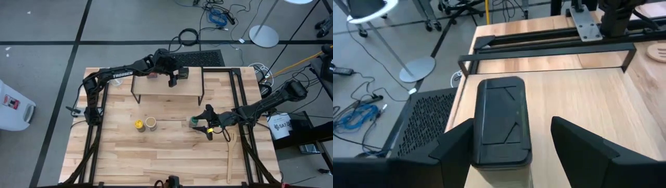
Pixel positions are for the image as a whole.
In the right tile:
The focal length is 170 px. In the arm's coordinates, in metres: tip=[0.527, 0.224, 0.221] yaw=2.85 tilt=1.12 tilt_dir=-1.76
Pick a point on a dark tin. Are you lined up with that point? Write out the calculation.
Dark tin: pixel (502, 123)
Going straight down, the gripper lands at: (516, 125)
Gap right in the picture: about -0.005 m
Gap up in the picture: about -0.012 m
Picture right, in the arm's axes = (cos(yaw), sin(yaw)) = (cos(2.85), sin(2.85)) = (-0.958, 0.287)
Picture up, in the arm's axes = (-sin(yaw), cos(yaw)) = (-0.287, -0.958)
Move = gap right * picture right + gap up * picture up = -0.005 * (-0.958, 0.287) + (-0.012) * (-0.287, -0.958) = (0.008, 0.010) m
Goal = tip + move = (0.527, 0.224) + (0.008, 0.010) = (0.535, 0.234) m
Distance to move = sqrt(0.008^2 + 0.010^2) = 0.013 m
Lined up (within 0.02 m)? 0.013 < 0.02, so yes
